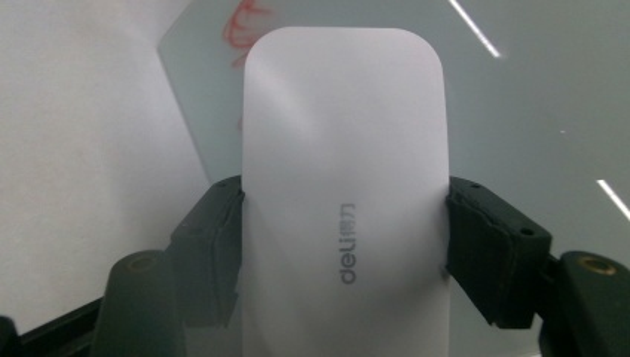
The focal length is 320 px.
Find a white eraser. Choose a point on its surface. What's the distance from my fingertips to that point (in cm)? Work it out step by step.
Where the fingertips would meet: pixel (340, 197), depth ≈ 11.2 cm
White eraser: pixel (343, 280), depth ≈ 7.6 cm
Ahead = object depth − fingertip depth = 7.6 − 11.2 = -3.6 cm
Right of the fingertips ≈ -0.2 cm
Down from the fingertips ≈ 1.7 cm
Distance = √(ahead² + right² + down²) = √((-3.6)² + (-0.2)² + 1.7²) = 4.0 cm
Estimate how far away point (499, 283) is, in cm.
6.3
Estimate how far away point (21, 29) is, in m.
0.158
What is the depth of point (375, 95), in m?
0.085
